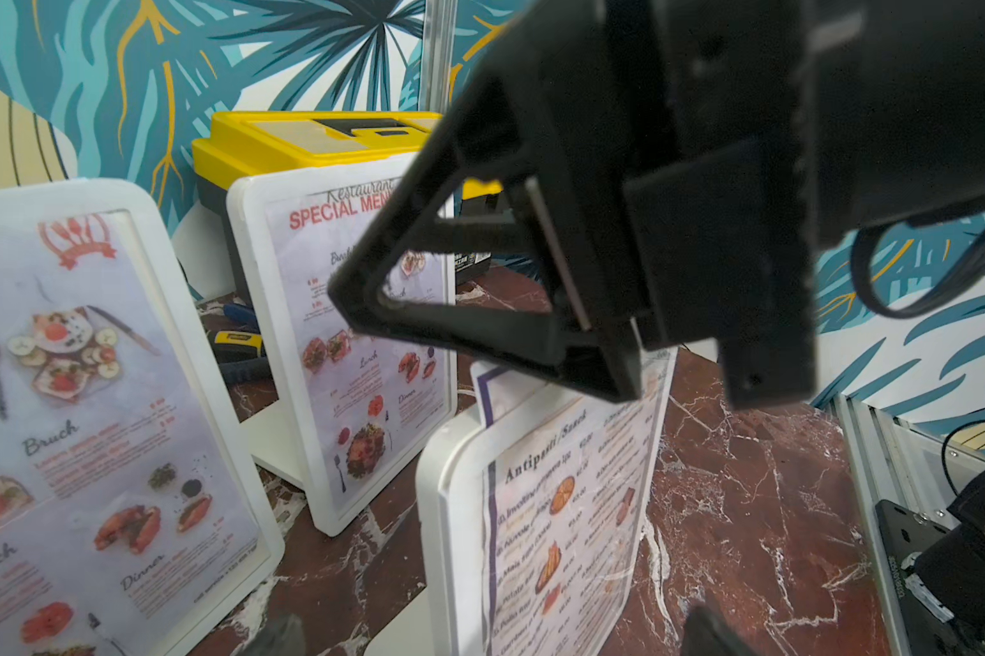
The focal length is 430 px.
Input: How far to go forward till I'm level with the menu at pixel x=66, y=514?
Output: 2.9 in
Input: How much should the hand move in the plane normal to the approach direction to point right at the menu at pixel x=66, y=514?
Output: left by 7.0 in; down by 1.5 in
